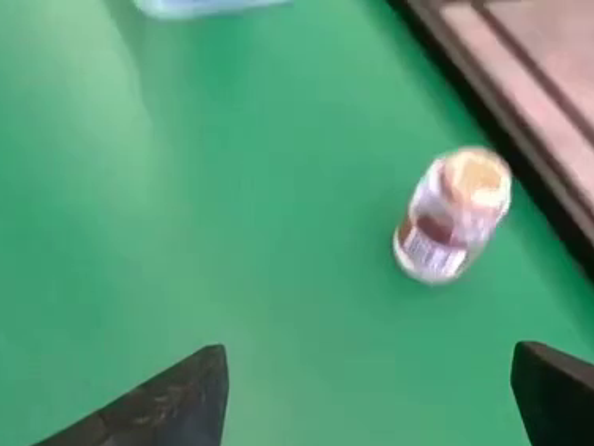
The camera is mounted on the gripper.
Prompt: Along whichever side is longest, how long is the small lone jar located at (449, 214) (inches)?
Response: 3 in.

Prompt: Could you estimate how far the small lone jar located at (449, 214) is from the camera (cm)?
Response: 22 cm.

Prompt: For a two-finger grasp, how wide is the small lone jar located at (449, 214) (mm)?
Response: 39 mm.

